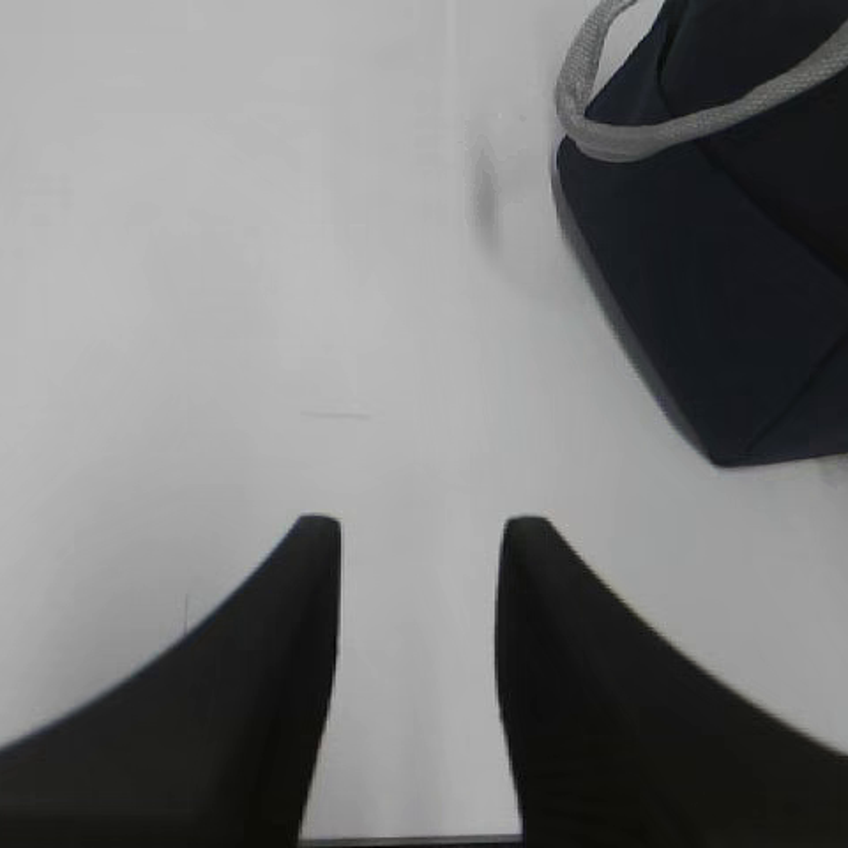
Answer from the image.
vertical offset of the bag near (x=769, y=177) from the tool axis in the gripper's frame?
3.1 cm up

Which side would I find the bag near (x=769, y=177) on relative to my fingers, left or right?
right

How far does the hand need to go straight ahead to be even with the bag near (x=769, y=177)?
27.0 cm

